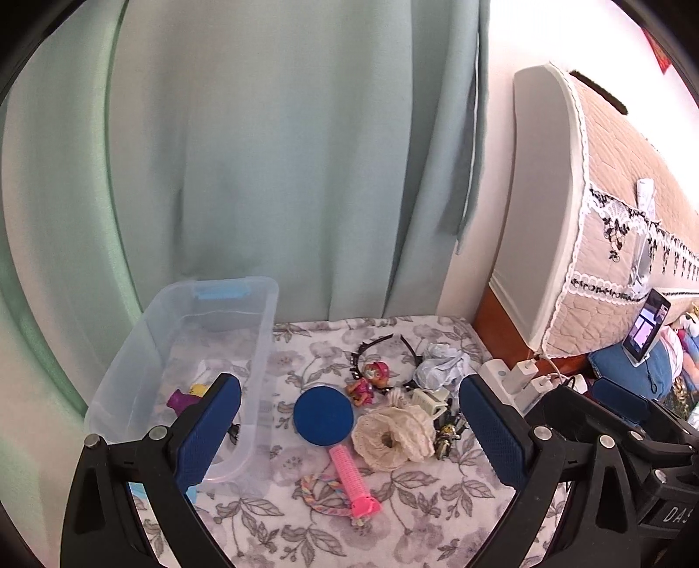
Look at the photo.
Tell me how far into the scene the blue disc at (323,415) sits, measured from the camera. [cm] 32.8 cm
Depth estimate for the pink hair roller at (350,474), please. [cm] 28.5 cm
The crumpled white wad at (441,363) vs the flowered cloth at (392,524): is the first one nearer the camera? No
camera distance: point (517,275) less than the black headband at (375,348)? Yes
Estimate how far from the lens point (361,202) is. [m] 0.377 m
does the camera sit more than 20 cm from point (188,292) Yes
